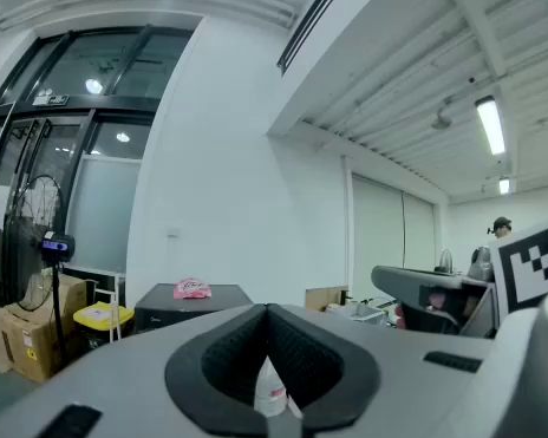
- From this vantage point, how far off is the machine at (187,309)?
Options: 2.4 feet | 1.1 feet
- 2.4 feet
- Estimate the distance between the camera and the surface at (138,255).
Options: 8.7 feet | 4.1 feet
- 4.1 feet
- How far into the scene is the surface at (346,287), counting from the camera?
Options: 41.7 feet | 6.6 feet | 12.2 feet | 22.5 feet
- 6.6 feet
